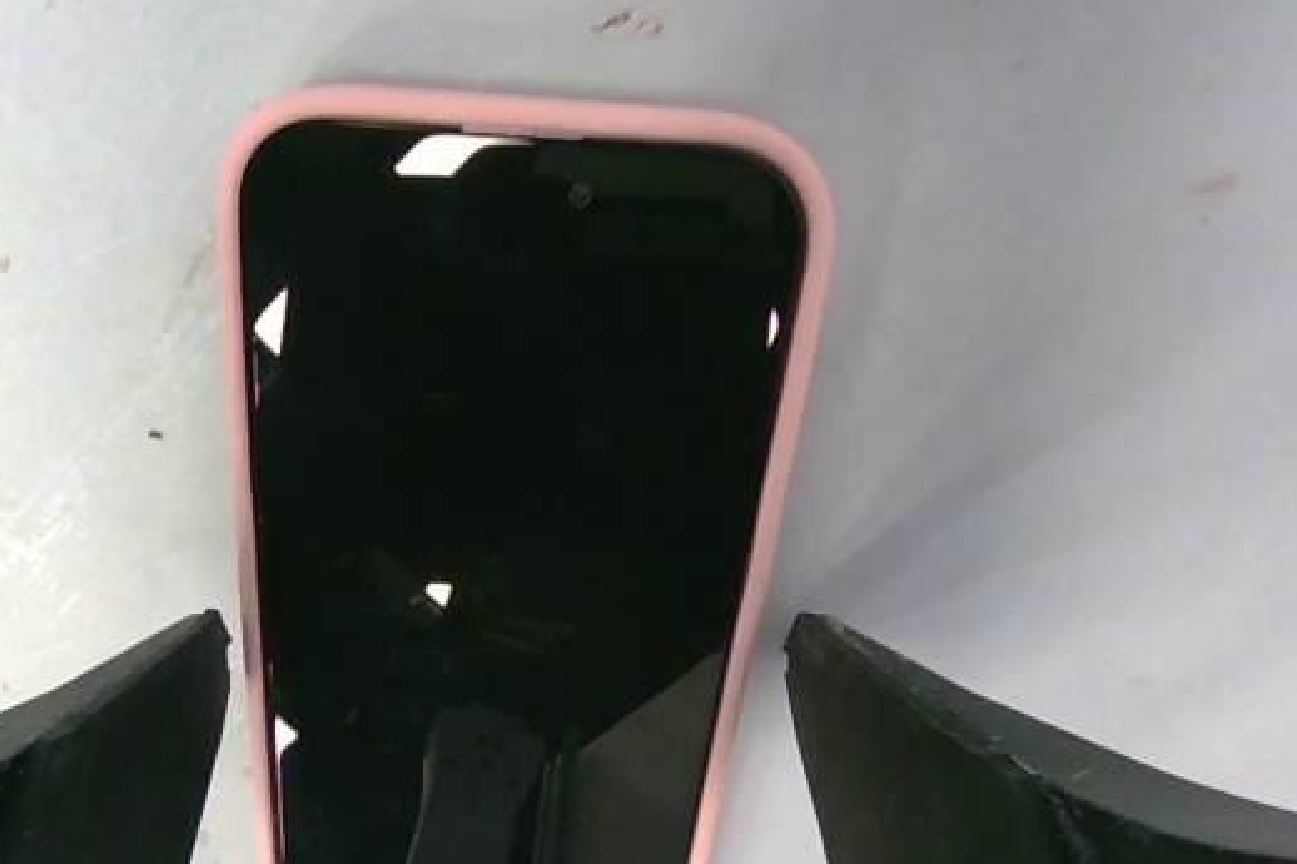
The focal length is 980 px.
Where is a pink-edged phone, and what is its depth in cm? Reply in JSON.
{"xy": [522, 319], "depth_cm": 12.6}
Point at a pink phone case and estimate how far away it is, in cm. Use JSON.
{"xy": [389, 106], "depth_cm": 12.1}
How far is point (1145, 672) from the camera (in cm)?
14.9
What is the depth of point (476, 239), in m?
0.122
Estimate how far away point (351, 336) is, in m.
0.129
